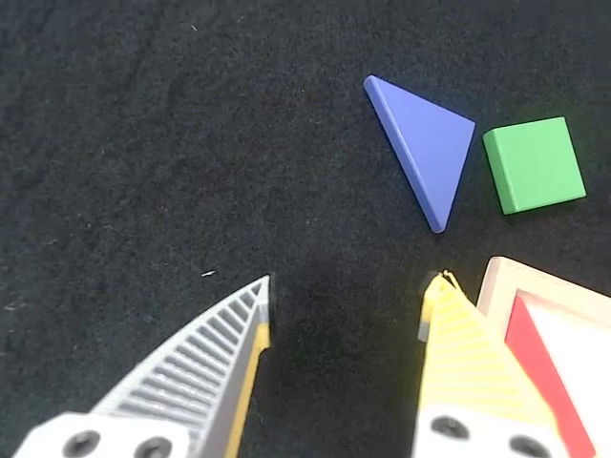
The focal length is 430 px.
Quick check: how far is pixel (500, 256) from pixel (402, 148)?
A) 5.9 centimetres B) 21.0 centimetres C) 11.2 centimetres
A)
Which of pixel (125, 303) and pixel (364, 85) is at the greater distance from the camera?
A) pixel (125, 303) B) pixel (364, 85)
B)
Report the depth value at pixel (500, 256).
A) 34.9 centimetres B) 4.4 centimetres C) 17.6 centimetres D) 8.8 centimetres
C)
